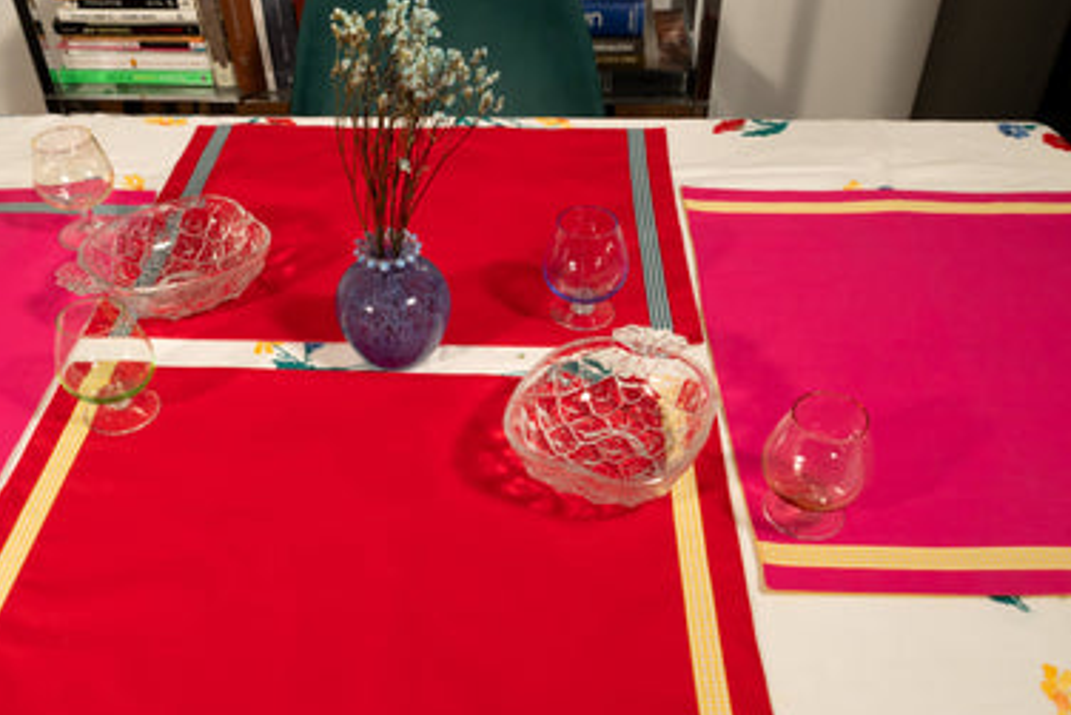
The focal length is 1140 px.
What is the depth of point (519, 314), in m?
0.81
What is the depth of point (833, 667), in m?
0.60
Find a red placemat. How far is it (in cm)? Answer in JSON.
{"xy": [337, 653], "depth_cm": 60.7}
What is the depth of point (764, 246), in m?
0.86
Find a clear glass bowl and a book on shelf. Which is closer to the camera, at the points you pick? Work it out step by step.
Clear glass bowl: pixel (613, 417), depth ≈ 74.1 cm
Book on shelf: pixel (132, 78), depth ≈ 143.3 cm
Depths: 74.1 < 143.3
Closer to the camera: clear glass bowl
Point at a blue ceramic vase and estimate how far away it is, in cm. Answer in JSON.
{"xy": [394, 306], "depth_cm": 73.1}
